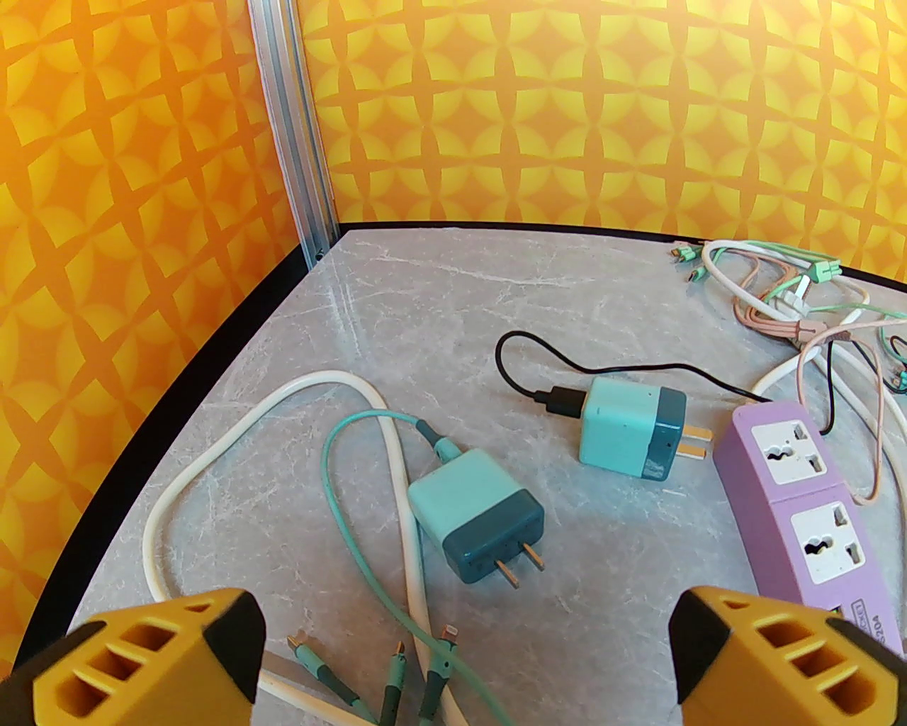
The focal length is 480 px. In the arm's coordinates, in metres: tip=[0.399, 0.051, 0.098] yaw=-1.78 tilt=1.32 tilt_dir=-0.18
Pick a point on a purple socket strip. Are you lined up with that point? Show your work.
Purple socket strip: pixel (801, 482)
Where the gripper would land if lowered straight down: (460, 680)
Gap right in the image ≈ 0.155 m
Gap up in the image ≈ 0.047 m
Image right, in the arm's axes = (cos(yaw), sin(yaw)) = (cos(-1.78), sin(-1.78)) = (-0.208, -0.978)
Image up, in the arm's axes = (-sin(yaw), cos(yaw)) = (0.978, -0.208)
Move = gap right × image right + gap up × image up = 0.155 × (-0.208, -0.978) + 0.047 × (0.978, -0.208) = (0.014, -0.161) m
Target = tip + move = (0.399, 0.051) + (0.014, -0.161) = (0.413, -0.110) m
Distance to move = √(0.014² + (-0.161)²) = 0.162 m
Lined up (within 0.02 m)? 0.162 ≥ 0.02, so no
